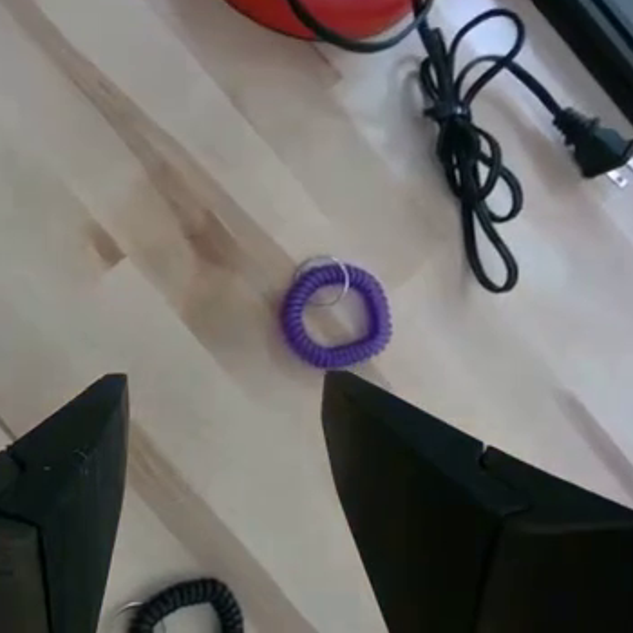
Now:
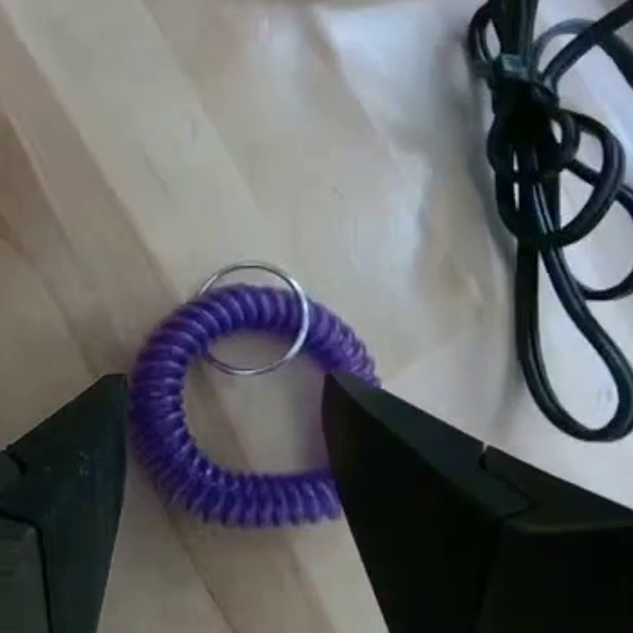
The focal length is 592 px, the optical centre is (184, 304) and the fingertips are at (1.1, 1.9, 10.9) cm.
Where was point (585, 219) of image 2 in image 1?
[487, 186]
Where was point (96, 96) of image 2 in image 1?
[241, 183]
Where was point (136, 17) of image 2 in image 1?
[243, 129]
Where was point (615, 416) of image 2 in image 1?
[507, 280]
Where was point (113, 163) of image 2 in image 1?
[258, 216]
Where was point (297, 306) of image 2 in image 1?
[340, 271]
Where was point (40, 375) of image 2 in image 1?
[260, 322]
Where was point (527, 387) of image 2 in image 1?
[472, 271]
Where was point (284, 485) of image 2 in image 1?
[354, 346]
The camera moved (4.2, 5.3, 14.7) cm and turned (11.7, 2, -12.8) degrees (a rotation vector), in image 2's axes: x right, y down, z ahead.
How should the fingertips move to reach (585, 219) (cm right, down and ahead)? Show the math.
Match in image 1: (487, 186)
Lens distortion: small
With the camera's turn undone = (487, 186) rotated by (-11.7, -2, 12.8) degrees = (464, 374)
Shift in y = 374 − 219 = 155 px
Pixels from centre = 374 − 304 = 70 px
Depth = (focal length × move down − pixels from centre × move ahead) / shift = (592 × 5.3 − 70 × 14.7) / 155 = (3137.6 − 1029) / 155 = 2108.6 / 155 = 13.6 cm
Right of the camera = (x − centre x) × depth / focal length = (585 − 184) × 13.6 / 592 = 9.2 cm
Down from the camera = (y − centre y) × depth / focal length = (219 − 304) × 13.6 / 592 = -2.0 cm
Offset = (right, down, depth) − fingertips = (9.2, -2.0, 13.6) − (1.1, 1.9, 10.9) = (8.1, -3.9, 2.7) cm
Between the fingers? no
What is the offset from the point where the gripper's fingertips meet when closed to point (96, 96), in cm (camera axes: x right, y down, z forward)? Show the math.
Match in image 1: (241, 183)
Lens distortion: small
With the camera's turn undone = (241, 183) rotated by (-11.7, -2, 12.8) degrees = (231, 318)
Shift in y = 318 − 96 = 222 px
Pixels from centre = 318 − 304 = 14 px
Depth = (focal length × move down − pixels from centre × move ahead) / shift = (592 × 5.3 − 14 × 14.7) / 222 = (3137.6 − 205.8) / 222 = 2931.8 / 222 = 13.2 cm
Right of the camera = (x − centre x) × depth / focal length = (96 − 184) × 13.2 / 592 = -2.0 cm
Down from the camera = (y − centre y) × depth / focal length = (96 − 304) × 13.2 / 592 = -4.6 cm
Offset = (right, down, depth) − fingertips = (-2.0, -4.6, 13.2) − (1.1, 1.9, 10.9) = (-3.1, -6.5, 2.3) cm
Between the fingers? no
